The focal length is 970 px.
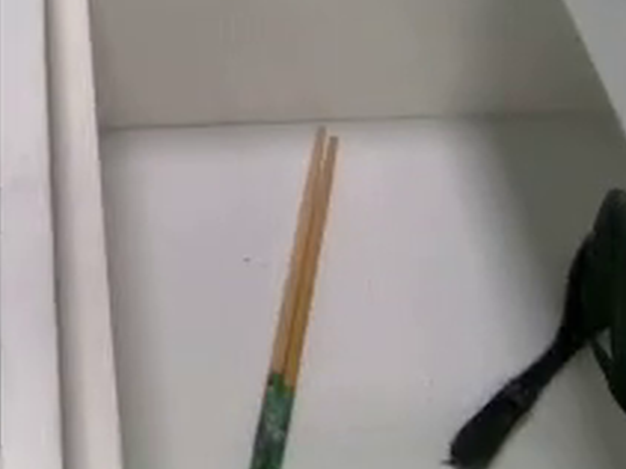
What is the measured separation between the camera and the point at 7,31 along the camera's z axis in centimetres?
34.6

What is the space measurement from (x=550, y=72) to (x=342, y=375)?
8.62 inches

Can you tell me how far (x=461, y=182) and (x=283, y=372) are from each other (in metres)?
0.158

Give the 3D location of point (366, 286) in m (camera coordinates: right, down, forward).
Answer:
(0.025, 0.027, 0.513)

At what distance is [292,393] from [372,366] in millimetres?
43

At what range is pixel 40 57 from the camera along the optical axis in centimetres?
34.1

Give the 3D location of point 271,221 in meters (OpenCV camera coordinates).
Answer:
(-0.025, -0.007, 0.528)

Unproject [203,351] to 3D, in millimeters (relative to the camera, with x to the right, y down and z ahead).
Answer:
(-57, 59, 482)

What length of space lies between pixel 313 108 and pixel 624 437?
0.783 feet

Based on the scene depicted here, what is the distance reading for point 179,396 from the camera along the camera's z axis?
0.468 metres

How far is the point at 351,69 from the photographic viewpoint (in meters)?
0.545

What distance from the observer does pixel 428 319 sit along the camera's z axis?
50.7cm

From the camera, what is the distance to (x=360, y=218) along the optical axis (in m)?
0.536

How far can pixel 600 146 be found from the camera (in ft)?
1.920

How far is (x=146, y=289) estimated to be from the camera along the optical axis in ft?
1.635

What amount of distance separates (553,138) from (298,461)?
0.821 ft

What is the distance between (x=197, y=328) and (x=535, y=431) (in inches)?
6.69

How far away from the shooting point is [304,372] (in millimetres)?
481
